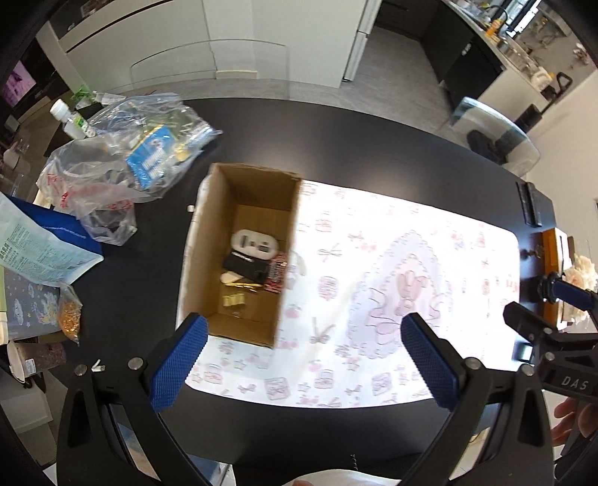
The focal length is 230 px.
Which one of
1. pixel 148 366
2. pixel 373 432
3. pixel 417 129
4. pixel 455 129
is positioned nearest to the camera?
pixel 148 366

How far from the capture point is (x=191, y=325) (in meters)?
0.097

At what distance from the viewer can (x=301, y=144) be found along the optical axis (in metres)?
0.416

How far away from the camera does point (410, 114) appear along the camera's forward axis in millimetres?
1377

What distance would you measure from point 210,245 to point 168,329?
0.197 meters

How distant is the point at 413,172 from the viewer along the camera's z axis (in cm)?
42.9

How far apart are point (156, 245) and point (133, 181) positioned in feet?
0.490

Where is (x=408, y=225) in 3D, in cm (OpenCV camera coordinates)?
(19.9, -4.2, 40.5)

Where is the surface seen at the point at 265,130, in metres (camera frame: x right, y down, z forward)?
(-0.079, -0.236, 0.416)

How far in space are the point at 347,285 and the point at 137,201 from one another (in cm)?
40.9

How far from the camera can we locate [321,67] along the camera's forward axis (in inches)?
46.72

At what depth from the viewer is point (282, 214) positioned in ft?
1.241

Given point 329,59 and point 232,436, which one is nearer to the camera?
point 232,436

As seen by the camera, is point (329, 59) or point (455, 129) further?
point (455, 129)

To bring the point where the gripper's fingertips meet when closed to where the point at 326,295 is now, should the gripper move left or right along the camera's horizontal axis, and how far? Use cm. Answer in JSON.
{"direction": "right", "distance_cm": 3.6}

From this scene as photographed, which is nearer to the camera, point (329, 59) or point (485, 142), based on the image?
point (329, 59)

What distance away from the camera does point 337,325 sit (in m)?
0.361

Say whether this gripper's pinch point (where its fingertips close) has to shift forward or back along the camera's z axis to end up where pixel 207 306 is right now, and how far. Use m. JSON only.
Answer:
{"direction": "forward", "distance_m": 0.157}

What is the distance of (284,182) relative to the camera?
0.905 ft

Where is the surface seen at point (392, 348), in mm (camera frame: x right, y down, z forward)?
(157, 182, 361)

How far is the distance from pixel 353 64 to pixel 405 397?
179.3cm

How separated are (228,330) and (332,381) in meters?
0.212

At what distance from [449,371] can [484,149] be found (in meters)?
1.985

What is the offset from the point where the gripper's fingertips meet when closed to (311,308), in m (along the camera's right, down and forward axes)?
(0.013, 0.065, 0.232)

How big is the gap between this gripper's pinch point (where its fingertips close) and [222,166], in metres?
0.203

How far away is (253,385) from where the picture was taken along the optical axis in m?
0.330

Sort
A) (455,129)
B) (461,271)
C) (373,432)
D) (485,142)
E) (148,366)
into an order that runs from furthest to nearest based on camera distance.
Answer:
(455,129) > (485,142) > (461,271) > (373,432) > (148,366)
